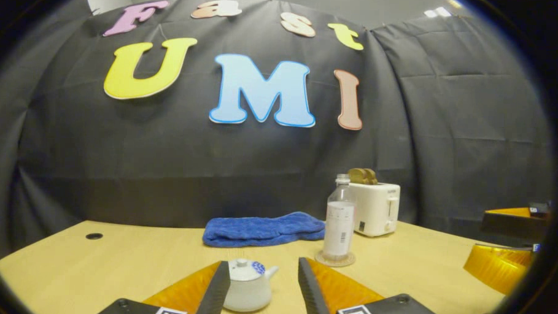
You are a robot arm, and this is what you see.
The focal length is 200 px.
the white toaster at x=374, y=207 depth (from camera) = 19.3 inches
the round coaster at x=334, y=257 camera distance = 13.9 inches
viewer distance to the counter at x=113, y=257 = 9.9 inches
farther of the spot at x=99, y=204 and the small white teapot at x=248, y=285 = the spot at x=99, y=204
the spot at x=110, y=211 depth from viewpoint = 18.3 inches
